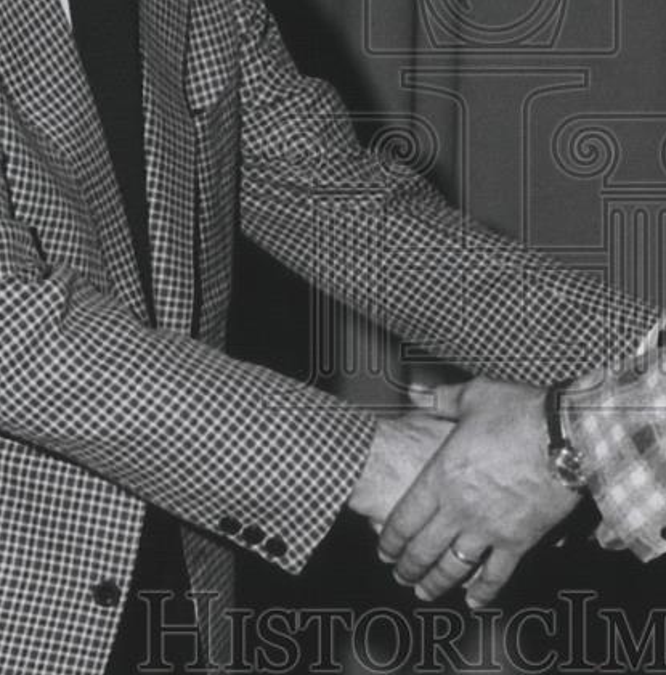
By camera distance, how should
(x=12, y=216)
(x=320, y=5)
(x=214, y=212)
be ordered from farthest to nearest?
(x=320, y=5), (x=214, y=212), (x=12, y=216)

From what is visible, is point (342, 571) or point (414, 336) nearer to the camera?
point (414, 336)

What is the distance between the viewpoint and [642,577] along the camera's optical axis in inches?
97.1

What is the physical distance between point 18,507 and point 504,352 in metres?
0.59

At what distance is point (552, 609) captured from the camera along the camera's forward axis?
8.02 feet

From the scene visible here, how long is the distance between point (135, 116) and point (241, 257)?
2.10ft

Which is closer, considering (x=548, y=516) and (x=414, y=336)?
(x=548, y=516)

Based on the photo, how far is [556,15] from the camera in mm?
2319

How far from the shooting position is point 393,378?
2.43 m

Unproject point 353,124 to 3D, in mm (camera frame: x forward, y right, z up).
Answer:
(2290, 25, 260)

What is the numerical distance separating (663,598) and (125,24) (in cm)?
113

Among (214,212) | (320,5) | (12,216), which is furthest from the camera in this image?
(320,5)

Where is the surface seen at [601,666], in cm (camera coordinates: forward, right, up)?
(253, 36, -44)

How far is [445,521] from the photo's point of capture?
5.63ft

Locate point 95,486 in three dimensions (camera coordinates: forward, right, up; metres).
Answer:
(1.64, -0.20, -0.12)

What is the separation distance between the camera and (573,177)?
236 centimetres

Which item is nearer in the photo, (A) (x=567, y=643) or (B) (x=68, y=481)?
(B) (x=68, y=481)

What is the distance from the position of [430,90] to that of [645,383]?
0.87 m

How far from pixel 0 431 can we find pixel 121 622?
0.64ft

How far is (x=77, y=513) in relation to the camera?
5.35 ft

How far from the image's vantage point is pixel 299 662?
8.01ft

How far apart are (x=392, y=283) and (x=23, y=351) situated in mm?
583

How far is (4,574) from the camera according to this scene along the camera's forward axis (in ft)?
5.29
